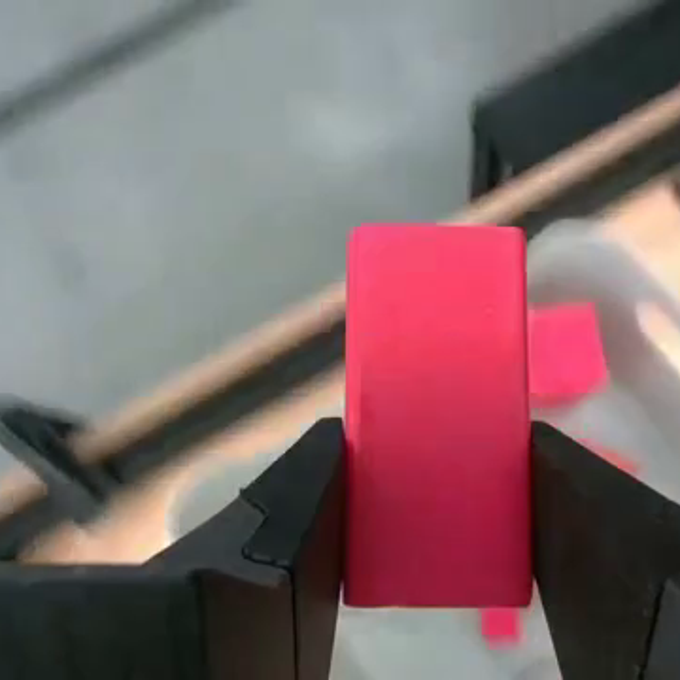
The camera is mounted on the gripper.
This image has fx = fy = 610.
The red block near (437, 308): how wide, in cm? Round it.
3 cm.
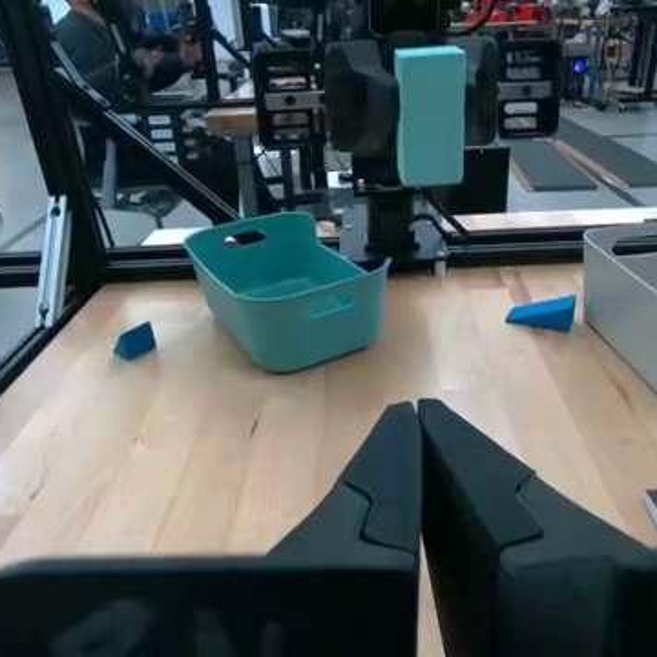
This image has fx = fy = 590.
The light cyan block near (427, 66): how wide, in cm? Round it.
3 cm.
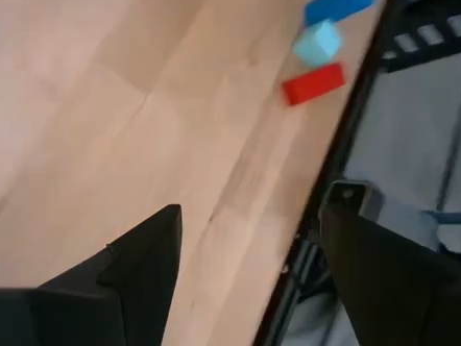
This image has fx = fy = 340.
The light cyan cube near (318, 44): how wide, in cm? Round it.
5 cm.
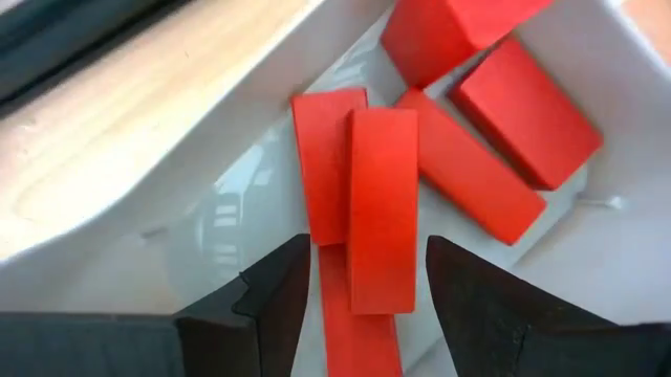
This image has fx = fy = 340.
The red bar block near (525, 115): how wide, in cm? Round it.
4 cm.
